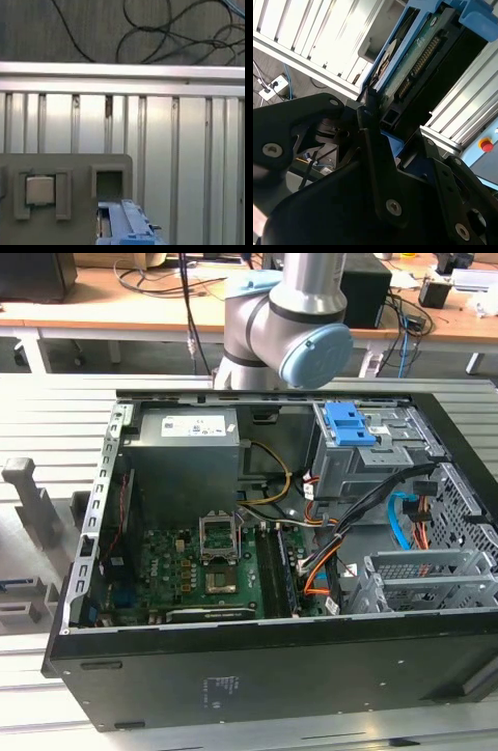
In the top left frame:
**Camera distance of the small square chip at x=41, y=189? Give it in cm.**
Roughly 48 centimeters.

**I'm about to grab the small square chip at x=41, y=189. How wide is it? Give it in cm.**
I'd say 3 centimeters.

